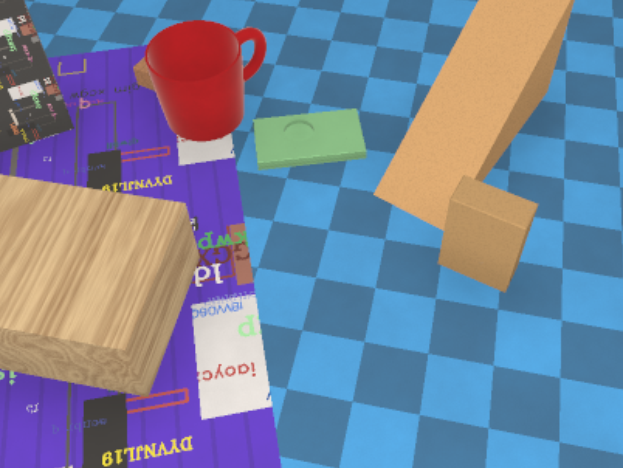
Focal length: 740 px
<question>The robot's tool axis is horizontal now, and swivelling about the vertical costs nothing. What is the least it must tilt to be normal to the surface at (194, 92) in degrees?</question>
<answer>about 2 deg</answer>
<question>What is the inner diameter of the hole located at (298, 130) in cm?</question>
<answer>about 2.3 cm</answer>
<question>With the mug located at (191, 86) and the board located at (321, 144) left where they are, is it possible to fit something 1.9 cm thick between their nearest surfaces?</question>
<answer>nope</answer>
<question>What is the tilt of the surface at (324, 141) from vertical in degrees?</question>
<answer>about 90 deg</answer>
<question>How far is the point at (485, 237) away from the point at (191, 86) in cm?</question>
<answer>about 23.2 cm</answer>
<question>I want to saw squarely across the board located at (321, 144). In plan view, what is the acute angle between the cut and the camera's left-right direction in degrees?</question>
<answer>about 85 deg</answer>
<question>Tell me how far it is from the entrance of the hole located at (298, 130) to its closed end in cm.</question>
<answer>about 0.4 cm</answer>
